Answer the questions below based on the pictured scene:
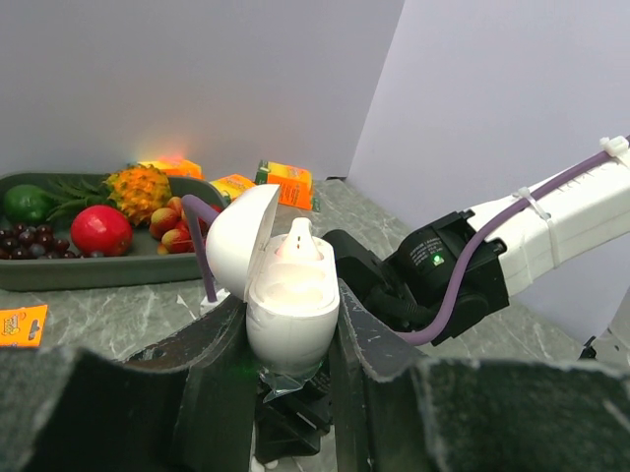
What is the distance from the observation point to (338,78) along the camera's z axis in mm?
931

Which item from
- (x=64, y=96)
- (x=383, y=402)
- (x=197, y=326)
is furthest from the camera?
(x=64, y=96)

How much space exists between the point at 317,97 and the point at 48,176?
588 millimetres

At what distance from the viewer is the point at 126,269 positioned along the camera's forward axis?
20.70 inches

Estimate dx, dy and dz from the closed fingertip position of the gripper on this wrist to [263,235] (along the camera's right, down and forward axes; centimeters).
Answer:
(-0.8, -1.8, -4.2)

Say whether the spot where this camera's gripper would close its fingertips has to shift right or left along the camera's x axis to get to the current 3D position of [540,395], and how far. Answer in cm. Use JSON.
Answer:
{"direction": "right", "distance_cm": 2.5}

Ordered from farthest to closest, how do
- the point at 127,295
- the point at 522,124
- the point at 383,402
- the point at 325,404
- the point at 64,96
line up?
the point at 522,124 → the point at 64,96 → the point at 127,295 → the point at 325,404 → the point at 383,402

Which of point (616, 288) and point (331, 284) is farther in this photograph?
point (616, 288)

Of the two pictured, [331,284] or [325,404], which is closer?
[331,284]

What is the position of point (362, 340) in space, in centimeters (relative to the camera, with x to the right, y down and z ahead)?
(1.1, 2.3, 8.5)

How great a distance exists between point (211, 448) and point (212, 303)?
0.269 metres

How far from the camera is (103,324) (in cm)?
49.0

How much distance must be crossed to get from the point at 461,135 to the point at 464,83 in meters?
0.111

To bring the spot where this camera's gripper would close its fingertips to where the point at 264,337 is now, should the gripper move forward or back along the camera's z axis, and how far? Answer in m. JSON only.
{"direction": "back", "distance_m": 0.050}

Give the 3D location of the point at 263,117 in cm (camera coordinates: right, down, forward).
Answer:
(-11.4, -27.4, 87.1)

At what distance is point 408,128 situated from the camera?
3.169 ft

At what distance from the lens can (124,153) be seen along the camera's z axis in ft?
2.415

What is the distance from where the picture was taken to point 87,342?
1.517 feet

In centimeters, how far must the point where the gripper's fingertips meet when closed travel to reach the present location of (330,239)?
13.4

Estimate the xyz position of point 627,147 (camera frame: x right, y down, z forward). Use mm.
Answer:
(231, -67, 281)

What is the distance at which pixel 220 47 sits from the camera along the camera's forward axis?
0.727m

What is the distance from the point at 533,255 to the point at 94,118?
704 millimetres

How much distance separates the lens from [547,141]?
735 mm

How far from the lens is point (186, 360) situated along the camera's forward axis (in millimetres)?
71

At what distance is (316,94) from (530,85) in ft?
1.489

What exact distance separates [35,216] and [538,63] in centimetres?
90.7

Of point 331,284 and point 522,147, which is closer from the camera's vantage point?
point 331,284
